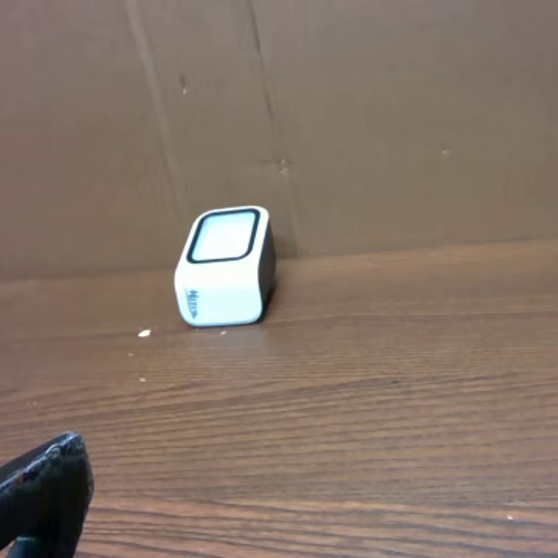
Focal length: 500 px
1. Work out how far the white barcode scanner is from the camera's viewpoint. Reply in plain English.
The white barcode scanner appears at a camera distance of 50.2cm.
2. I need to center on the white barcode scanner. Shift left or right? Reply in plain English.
Horizontally, the white barcode scanner is offset from the gripper to the left.
